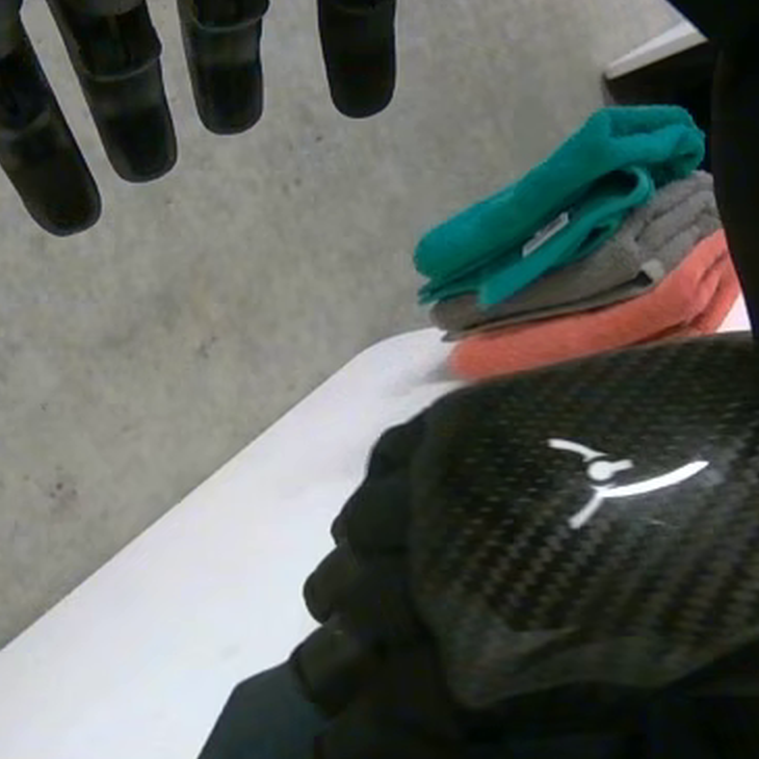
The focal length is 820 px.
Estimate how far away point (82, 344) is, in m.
0.71
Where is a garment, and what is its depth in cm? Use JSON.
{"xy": [693, 300], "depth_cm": 55.3}
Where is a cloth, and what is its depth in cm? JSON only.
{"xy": [550, 221], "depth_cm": 58.6}
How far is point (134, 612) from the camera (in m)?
0.58
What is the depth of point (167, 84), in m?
0.81
